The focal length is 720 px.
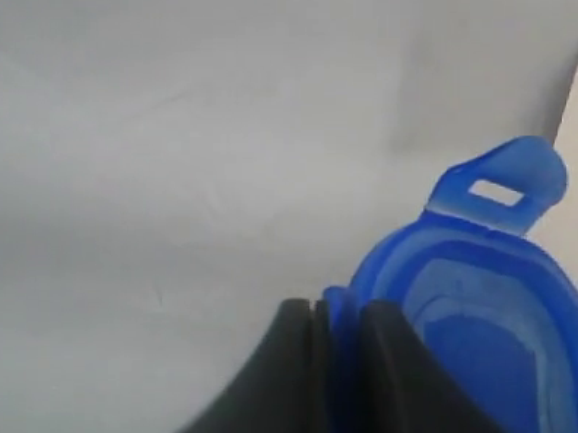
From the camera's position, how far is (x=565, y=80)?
51.5 centimetres

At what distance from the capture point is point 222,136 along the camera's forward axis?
0.485 meters

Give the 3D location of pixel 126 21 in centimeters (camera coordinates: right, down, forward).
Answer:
(-10.0, -12.2, 45.5)

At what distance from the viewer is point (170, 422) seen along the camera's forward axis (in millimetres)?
539

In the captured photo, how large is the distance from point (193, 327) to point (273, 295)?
6.0cm

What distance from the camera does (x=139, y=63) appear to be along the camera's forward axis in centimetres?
46.4

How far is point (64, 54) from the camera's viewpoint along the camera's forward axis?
0.455 meters

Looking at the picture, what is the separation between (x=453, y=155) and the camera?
0.518 metres

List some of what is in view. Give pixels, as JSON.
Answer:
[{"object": "blue lid", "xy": [499, 346]}]

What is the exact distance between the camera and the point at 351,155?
50.5cm

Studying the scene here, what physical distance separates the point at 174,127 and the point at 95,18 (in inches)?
3.19

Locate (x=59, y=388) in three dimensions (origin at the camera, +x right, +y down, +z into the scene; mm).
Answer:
(-157, 118, 516)

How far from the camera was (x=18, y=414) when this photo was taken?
516mm

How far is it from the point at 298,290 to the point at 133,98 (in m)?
0.177

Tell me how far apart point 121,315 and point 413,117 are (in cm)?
24.6
